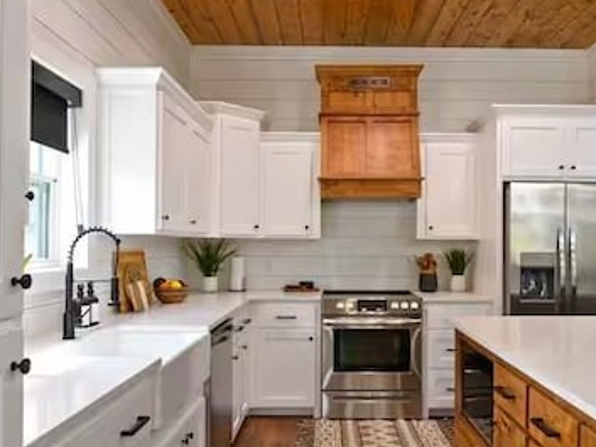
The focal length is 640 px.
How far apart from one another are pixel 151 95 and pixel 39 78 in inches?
32.4

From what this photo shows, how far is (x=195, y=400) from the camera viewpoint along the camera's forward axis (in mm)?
2821

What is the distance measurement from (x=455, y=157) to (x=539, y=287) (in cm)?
124

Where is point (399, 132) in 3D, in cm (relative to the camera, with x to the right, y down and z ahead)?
(79, -70, 496)

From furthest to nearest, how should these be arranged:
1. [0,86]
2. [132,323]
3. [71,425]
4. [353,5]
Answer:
[353,5] → [132,323] → [71,425] → [0,86]

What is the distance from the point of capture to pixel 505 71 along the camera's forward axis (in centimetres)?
538

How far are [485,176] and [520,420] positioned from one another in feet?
9.90

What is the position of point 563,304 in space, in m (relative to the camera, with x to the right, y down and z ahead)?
(1.86, 0.57, 4.39)

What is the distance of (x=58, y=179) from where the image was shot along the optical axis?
10.3 feet

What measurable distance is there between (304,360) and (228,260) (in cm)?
113

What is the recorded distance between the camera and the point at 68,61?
119 inches

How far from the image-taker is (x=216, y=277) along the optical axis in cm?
522

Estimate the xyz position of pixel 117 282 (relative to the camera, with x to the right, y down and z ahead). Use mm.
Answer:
(-961, 318, 3475)

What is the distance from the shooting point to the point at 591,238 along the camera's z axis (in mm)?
4419

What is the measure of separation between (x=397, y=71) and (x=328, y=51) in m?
0.75

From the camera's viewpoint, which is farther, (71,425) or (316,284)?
(316,284)

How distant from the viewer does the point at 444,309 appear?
4639 millimetres

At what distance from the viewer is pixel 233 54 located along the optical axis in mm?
5463

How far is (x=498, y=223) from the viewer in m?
4.54

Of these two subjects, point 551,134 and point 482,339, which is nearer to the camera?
point 482,339

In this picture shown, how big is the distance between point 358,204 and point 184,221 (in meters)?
1.76

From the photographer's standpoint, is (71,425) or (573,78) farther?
(573,78)

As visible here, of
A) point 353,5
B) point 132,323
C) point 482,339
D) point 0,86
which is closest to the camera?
point 0,86
